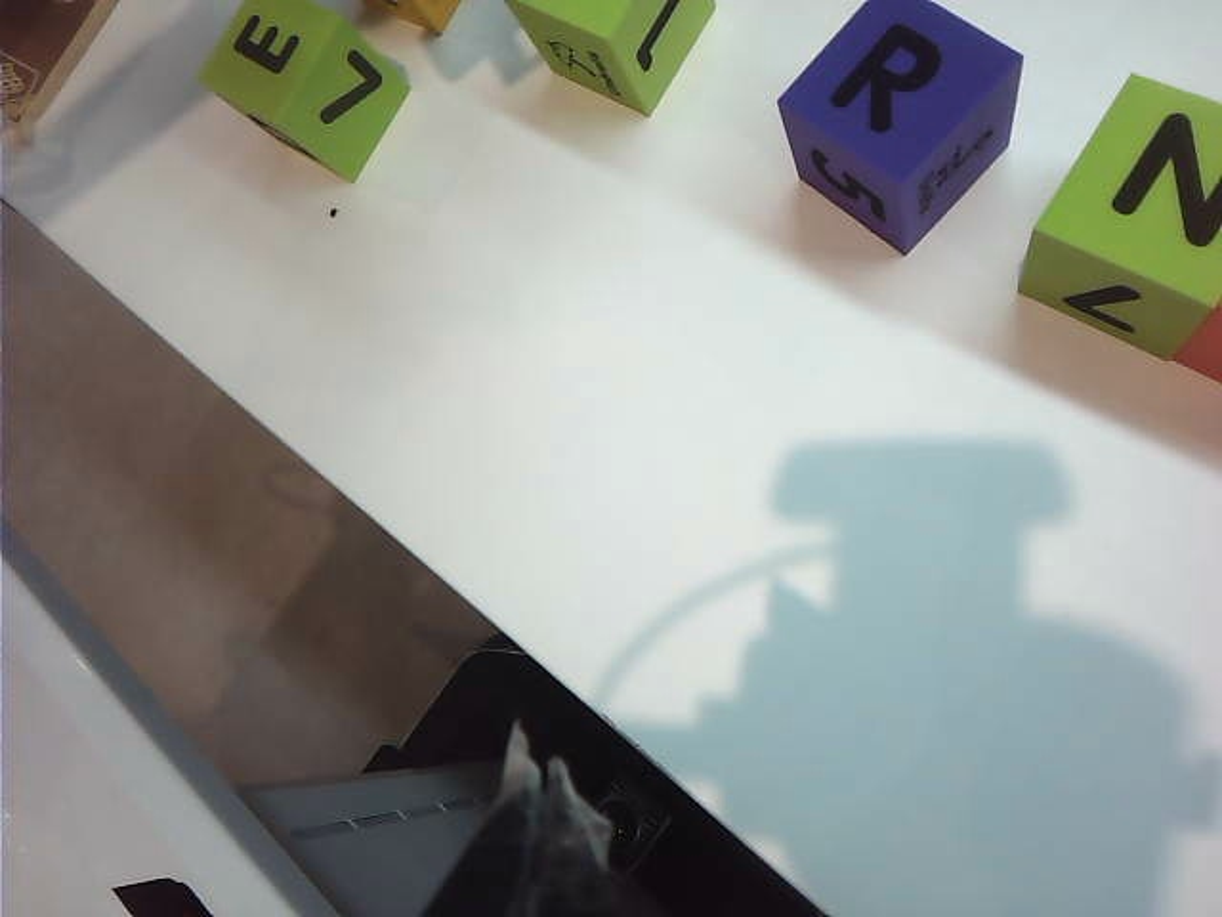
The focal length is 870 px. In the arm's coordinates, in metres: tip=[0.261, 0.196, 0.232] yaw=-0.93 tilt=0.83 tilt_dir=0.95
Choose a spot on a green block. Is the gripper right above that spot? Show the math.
Green block: at (621, 48)
Spot straight below the gripper: (798, 709)
Offset right in the image ~ -0.049 m
Offset up in the image ~ 0.222 m
Image right, in the arm's axes = (cos(yaw), sin(yaw)) = (cos(-0.93), sin(-0.93)) = (0.598, -0.802)
Image up, in the arm's axes = (-sin(yaw), cos(yaw)) = (0.802, 0.598)
Move = offset right * image right + offset up * image up = -0.049 * (0.598, -0.802) + 0.222 * (0.802, 0.598) = (0.149, 0.172) m
New position = tip + move = (0.261, 0.196) + (0.149, 0.172) = (0.410, 0.368) m
Distance to move = sqrt(0.149**2 + 0.172**2) = 0.228 m
Lined up (within 0.02 m)? 0.228 >= 0.02, so no
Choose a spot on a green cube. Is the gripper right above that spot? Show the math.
Green cube: at (291, 65)
Spot straight below the gripper: (798, 709)
Offset right in the image ~ -0.182 m
Offset up in the image ~ 0.238 m
Image right, in the arm's axes = (cos(yaw), sin(yaw)) = (cos(-0.93), sin(-0.93)) = (0.598, -0.802)
Image up, in the arm's axes = (-sin(yaw), cos(yaw)) = (0.802, 0.598)
Move = offset right * image right + offset up * image up = -0.182 * (0.598, -0.802) + 0.238 * (0.802, 0.598) = (0.082, 0.288) m
New position = tip + move = (0.261, 0.196) + (0.082, 0.288) = (0.343, 0.484) m
Distance to move = sqrt(0.082**2 + 0.288**2) = 0.299 m
Lined up (within 0.02 m)? 0.299 >= 0.02, so no
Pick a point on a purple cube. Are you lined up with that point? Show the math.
Purple cube: at (898, 115)
Spot straight below the gripper: (798, 709)
Offset right in the image ~ 0.041 m
Offset up in the image ~ 0.174 m
Image right, in the arm's axes = (cos(yaw), sin(yaw)) = (cos(-0.93), sin(-0.93)) = (0.598, -0.802)
Image up, in the arm's axes = (-sin(yaw), cos(yaw)) = (0.802, 0.598)
Move = offset right * image right + offset up * image up = 0.041 * (0.598, -0.802) + 0.174 * (0.802, 0.598) = (0.164, 0.071) m
New position = tip + move = (0.261, 0.196) + (0.164, 0.071) = (0.425, 0.267) m
Distance to move = sqrt(0.164**2 + 0.071**2) = 0.179 m
Lined up (within 0.02 m)? 0.179 >= 0.02, so no
